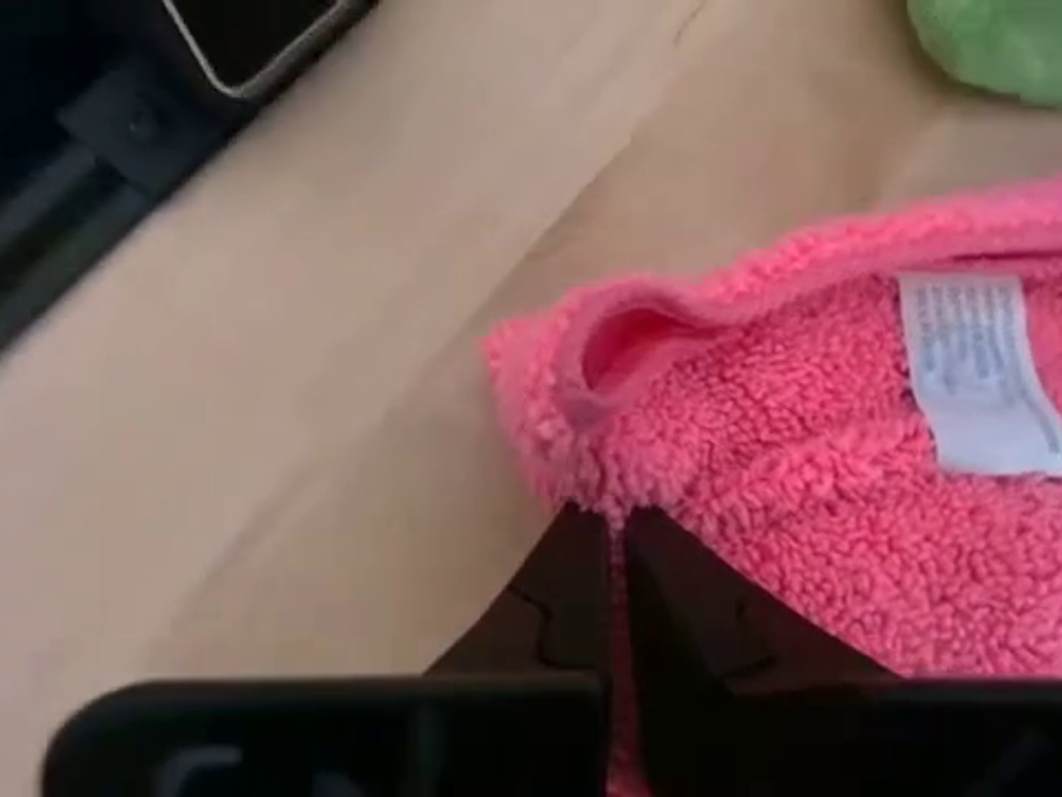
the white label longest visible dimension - 36 millimeters
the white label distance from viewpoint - 121 millimeters
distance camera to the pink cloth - 117 millimeters
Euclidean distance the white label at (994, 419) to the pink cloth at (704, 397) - 51 millimeters
